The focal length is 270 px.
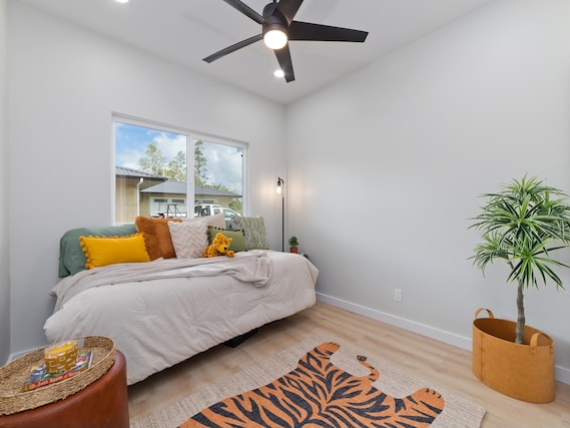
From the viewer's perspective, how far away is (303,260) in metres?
2.88

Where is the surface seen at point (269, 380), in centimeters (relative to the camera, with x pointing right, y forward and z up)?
(-10, 186, -115)

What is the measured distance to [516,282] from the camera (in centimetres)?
200

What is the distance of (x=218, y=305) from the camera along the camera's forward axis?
83.3 inches

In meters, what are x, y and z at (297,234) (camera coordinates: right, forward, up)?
(0.18, 3.91, -0.29)

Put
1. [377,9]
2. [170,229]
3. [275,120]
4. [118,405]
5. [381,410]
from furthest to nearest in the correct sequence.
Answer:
1. [275,120]
2. [170,229]
3. [377,9]
4. [381,410]
5. [118,405]

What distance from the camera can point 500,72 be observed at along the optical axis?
208 centimetres

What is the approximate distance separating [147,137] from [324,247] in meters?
2.47

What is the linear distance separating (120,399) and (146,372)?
583mm

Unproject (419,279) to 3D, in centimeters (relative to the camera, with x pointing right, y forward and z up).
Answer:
(130, 257, -63)

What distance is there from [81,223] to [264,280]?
1.75 meters

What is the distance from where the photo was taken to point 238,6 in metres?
1.71

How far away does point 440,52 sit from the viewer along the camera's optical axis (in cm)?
242

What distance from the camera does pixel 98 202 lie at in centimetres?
257

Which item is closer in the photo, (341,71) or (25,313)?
(25,313)

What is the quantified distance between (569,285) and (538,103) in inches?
51.0

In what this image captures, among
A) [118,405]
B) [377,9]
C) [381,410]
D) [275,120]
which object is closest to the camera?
[118,405]

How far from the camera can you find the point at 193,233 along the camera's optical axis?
274 cm

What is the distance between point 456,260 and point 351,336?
1.17m

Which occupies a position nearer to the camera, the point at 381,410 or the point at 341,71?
the point at 381,410

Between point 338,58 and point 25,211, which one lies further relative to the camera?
point 338,58

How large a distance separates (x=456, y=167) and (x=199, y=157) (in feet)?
9.28

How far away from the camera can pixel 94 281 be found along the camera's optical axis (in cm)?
181
